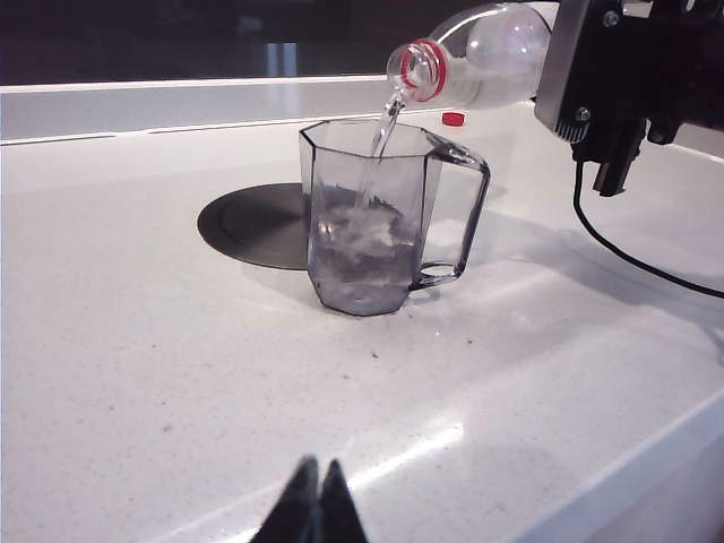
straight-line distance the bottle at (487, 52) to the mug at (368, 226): 126 mm
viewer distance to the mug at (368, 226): 283 mm
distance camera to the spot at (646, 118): 288 mm
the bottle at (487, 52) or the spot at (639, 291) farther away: the spot at (639, 291)
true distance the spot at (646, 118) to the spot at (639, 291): 132 mm
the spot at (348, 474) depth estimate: 213 mm
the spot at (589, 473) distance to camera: 224 mm
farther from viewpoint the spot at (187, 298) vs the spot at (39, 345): the spot at (187, 298)
